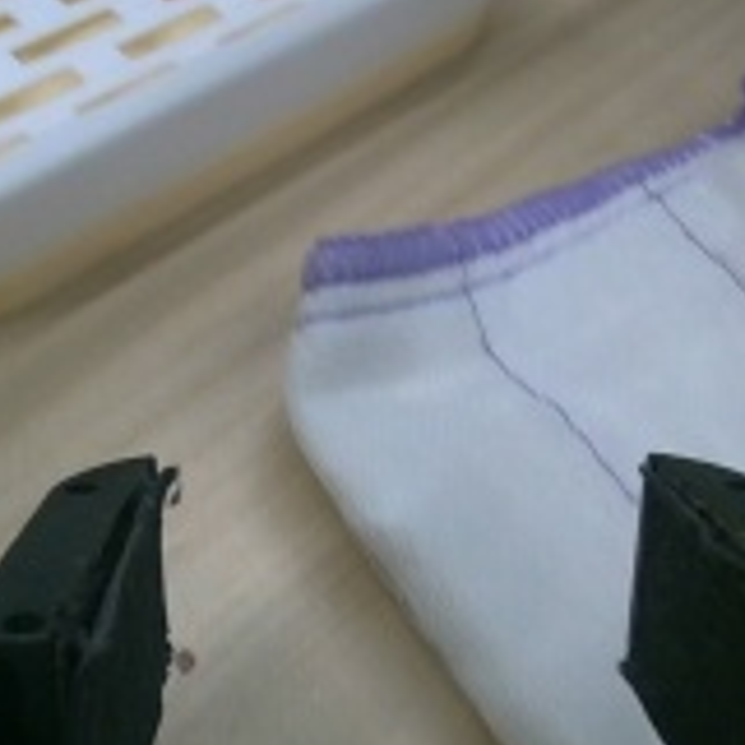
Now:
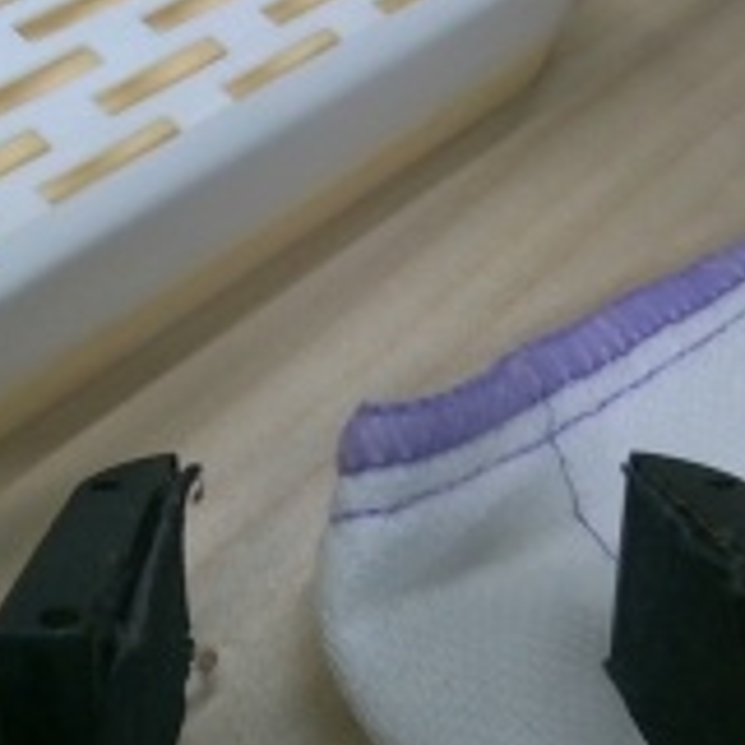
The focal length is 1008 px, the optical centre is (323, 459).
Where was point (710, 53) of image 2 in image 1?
[615, 33]
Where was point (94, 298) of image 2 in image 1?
[118, 183]
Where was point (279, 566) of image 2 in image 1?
[256, 391]
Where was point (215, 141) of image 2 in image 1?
[210, 69]
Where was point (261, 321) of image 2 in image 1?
[245, 220]
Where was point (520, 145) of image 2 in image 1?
[456, 98]
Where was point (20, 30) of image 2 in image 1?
out of view
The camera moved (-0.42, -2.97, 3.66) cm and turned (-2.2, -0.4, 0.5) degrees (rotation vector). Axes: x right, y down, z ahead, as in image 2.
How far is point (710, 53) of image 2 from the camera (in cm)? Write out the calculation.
In image 1: (615, 33)
Lens distortion: small
With the camera's turn undone = (615, 33) rotated by (2.2, 0.4, -0.5) degrees = (624, -17)
Shift in x = 624 - 710 = -86 px
Pixels from centre = 624 - 323 = 301 px
Depth = (focal length * move right - pixels from centre * move ahead) / shift = (1008 * (-0.42) - 301 * 3.66) / (-86) = (-423.36 - 1101.66) / (-86) = -1525.02 / (-86) = 17.7 cm
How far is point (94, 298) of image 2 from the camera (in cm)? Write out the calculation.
In image 1: (118, 183)
Lens distortion: small
With the camera's turn undone = (118, 183) rotated by (2.2, 0.4, -0.5) degrees = (120, 143)
Shift in y = 143 - 298 = -155 px
Pixels from centre = 143 - 459 = -316 px
Depth = (focal length * move down - pixels from centre * move ahead) / shift = (1008 * (-2.97) - (-316) * 3.66) / (-155) = (-2993.76 - (-1156.56)) / (-155) = -1837.2 / (-155) = 11.9 cm
